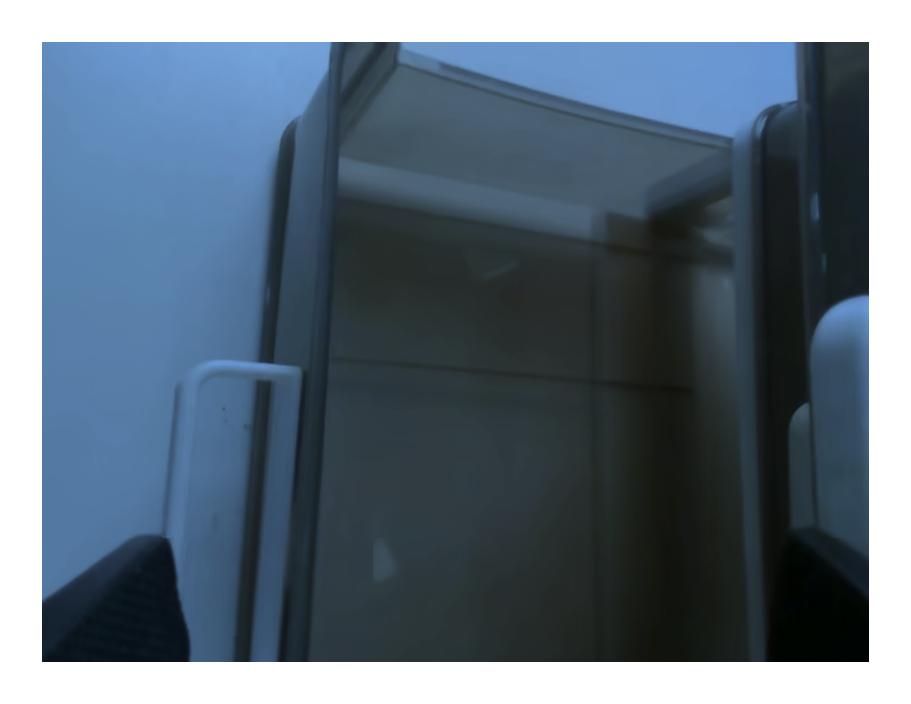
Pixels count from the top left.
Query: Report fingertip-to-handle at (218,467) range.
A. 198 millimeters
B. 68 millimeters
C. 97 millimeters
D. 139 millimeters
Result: A.
